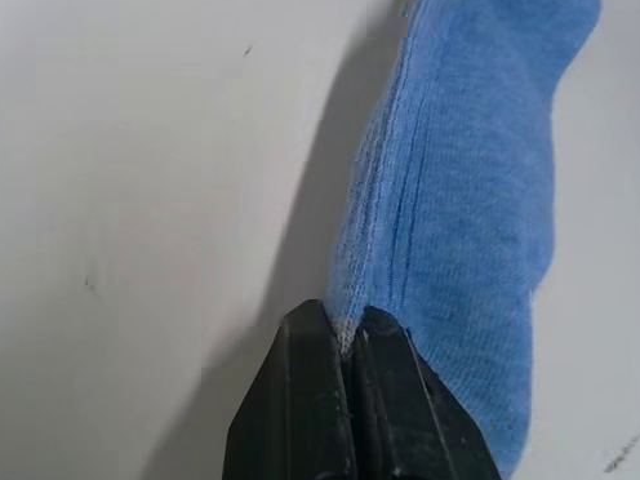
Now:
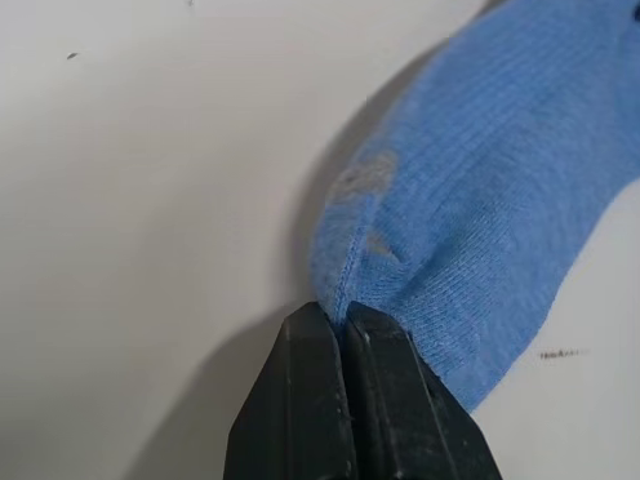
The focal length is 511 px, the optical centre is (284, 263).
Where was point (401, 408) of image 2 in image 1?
on the gripper
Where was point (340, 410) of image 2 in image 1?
on the gripper
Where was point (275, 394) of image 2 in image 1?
on the gripper
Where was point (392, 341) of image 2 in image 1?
on the gripper
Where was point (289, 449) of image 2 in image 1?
on the gripper
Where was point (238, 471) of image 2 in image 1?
on the gripper
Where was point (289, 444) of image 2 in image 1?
on the gripper
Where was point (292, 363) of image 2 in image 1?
on the gripper
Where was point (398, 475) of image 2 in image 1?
on the gripper
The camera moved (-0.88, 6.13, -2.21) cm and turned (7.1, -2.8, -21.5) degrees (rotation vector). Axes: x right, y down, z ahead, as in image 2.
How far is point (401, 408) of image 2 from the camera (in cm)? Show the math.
Match in image 1: it moves with the camera, so can't triangulate
Depth ~ 6.4 cm
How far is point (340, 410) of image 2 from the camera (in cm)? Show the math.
Match in image 1: it moves with the camera, so can't triangulate
Depth ~ 6.4 cm
